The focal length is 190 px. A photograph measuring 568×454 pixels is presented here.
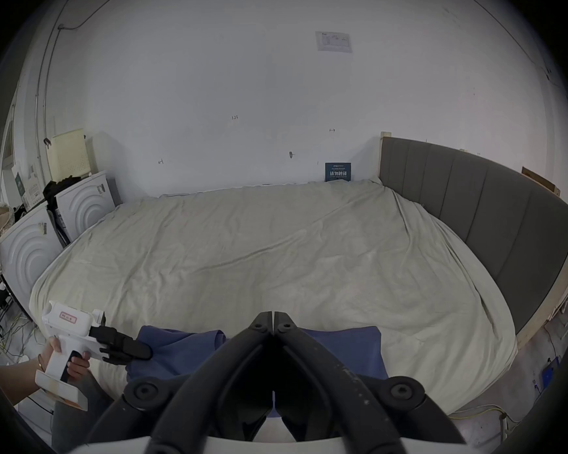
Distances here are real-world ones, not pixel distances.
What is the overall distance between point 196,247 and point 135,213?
73.8 centimetres

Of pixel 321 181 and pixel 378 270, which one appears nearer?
pixel 378 270

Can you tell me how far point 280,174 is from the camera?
1197 mm

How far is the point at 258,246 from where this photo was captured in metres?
0.536

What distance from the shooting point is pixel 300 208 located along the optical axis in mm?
752

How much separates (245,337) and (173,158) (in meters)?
1.441

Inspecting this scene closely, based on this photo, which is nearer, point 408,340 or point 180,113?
point 408,340

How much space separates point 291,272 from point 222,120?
3.534ft

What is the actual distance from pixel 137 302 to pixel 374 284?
22.71 inches

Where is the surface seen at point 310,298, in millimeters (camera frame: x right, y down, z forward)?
(56, 148, 362)

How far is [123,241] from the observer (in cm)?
60.3

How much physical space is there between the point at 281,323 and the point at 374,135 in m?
1.307

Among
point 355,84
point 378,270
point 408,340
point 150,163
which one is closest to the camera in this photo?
point 408,340

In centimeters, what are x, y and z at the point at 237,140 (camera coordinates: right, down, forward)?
(-29.6, -56.3, 109.8)

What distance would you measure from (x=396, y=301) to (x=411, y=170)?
0.656 m

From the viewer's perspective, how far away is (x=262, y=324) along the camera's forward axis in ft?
0.290

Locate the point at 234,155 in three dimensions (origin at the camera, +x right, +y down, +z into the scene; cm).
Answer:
(-32.7, -47.7, 114.3)

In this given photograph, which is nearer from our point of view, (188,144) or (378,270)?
(378,270)

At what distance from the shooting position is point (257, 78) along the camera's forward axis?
89.9cm

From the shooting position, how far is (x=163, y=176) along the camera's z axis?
3.957ft

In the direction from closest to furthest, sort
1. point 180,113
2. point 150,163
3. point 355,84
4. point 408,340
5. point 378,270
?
1. point 408,340
2. point 378,270
3. point 355,84
4. point 180,113
5. point 150,163

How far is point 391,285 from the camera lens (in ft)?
1.202

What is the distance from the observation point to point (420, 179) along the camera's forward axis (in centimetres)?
63.5
